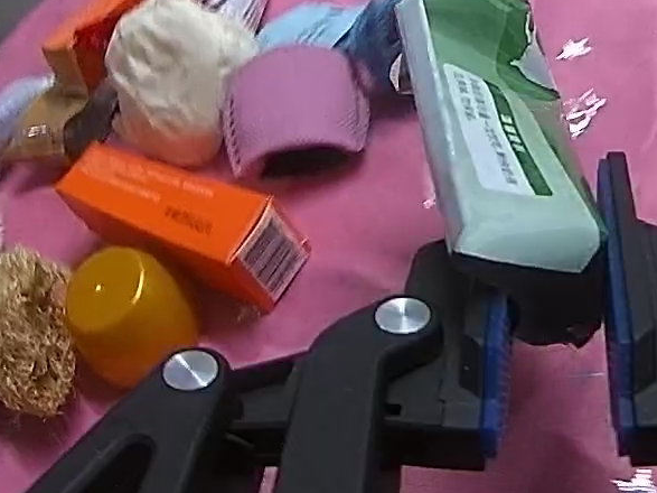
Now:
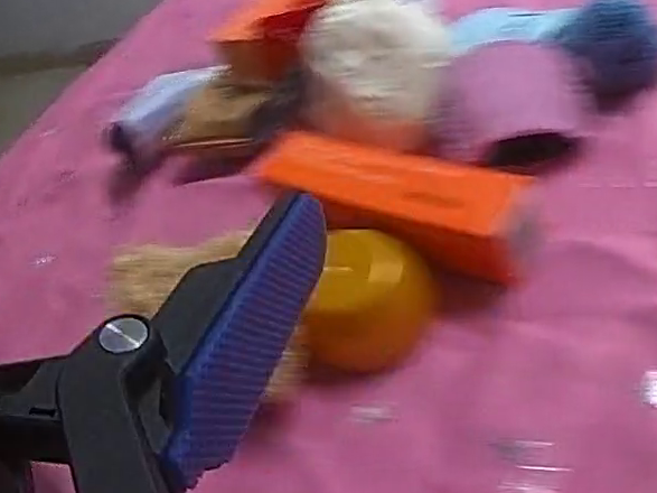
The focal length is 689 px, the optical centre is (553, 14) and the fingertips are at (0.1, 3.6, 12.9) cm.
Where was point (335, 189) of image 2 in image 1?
[111, 206]
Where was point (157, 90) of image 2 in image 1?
[7, 97]
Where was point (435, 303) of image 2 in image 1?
[195, 323]
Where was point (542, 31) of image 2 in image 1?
[342, 32]
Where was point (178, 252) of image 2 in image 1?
out of view
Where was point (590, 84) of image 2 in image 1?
[364, 92]
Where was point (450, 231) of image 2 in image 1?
[196, 253]
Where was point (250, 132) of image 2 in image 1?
[67, 142]
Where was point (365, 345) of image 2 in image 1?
[122, 365]
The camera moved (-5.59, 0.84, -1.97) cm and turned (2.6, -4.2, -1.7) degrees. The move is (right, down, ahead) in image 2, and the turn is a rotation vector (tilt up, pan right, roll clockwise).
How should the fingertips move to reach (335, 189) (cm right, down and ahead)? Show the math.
In image 1: (111, 206)
Lens distortion: too large to triangulate
Depth by eye ≈ 19.6 cm
Right of the camera ≈ -6.6 cm
Down from the camera ≈ 5.3 cm
From the fingertips = (right, down, depth) − fingertips = (-6.6, 5.3, 19.6) − (0.1, 3.6, 12.9) = (-6.7, 1.7, 6.7) cm
Is that point where the fingertips would close? no
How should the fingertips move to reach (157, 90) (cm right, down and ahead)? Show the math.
In image 1: (7, 97)
Lens distortion: too large to triangulate
Depth by eye ≈ 27.5 cm
Right of the camera ≈ -18.1 cm
Down from the camera ≈ 3.5 cm
From the fingertips = (right, down, depth) − fingertips = (-18.1, 3.5, 27.5) − (0.1, 3.6, 12.9) = (-18.2, -0.1, 14.6) cm
Is that point where the fingertips would close? no
